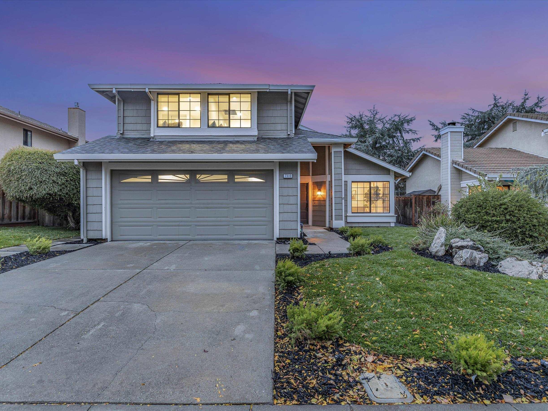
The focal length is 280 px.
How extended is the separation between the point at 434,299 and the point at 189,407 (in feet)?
9.68

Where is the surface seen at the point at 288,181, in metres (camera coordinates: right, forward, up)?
(0.44, 8.29, 0.71)

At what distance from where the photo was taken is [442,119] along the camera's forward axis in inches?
1115

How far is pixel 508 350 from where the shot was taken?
2420 mm

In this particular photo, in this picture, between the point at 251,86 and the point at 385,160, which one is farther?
the point at 385,160

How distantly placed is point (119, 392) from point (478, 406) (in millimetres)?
2528

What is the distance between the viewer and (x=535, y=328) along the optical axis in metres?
2.72

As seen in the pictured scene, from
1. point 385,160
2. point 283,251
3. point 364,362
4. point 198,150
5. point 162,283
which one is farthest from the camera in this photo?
point 385,160

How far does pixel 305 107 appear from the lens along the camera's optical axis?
10254mm

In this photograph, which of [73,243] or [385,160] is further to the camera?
[385,160]

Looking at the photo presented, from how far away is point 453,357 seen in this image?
7.20 ft

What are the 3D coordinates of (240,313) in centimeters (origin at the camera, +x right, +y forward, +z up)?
(-39, 329, -128)

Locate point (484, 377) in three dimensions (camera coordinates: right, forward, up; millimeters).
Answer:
(1527, 1978, -1248)

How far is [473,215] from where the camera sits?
6.03 m

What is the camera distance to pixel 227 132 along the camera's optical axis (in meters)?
9.17

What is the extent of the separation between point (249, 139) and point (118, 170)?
4.07 m

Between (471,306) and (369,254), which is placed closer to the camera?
(471,306)

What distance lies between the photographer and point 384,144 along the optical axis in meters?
26.3

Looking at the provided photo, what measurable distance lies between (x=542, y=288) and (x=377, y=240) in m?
3.35

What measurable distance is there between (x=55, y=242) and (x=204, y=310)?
720cm

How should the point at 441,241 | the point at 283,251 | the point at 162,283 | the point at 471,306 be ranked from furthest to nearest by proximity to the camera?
the point at 283,251 > the point at 441,241 > the point at 162,283 > the point at 471,306

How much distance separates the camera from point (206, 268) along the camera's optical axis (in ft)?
17.0

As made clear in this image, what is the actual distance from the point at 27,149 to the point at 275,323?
11.9m
